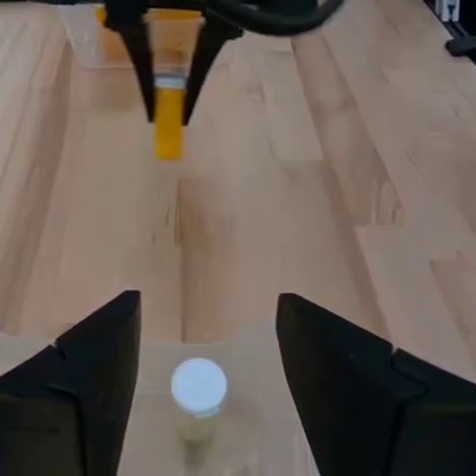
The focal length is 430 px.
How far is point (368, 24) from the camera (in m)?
0.533
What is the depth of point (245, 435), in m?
0.243
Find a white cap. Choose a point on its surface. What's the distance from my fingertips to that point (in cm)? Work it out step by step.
Where the fingertips would meet: pixel (217, 318), depth ≈ 11.0 cm
White cap: pixel (198, 381), depth ≈ 19.7 cm
Forward = object depth - fingertip depth = 19.7 - 11.0 = 8.7 cm
Right of the fingertips ≈ 0.0 cm
Down from the fingertips ≈ 4.4 cm
Total distance = sqrt(forward^2 + right^2 + down^2) = sqrt(8.7^2 + 0.0^2 + 4.4^2) = 9.7 cm
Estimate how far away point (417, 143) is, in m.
0.395
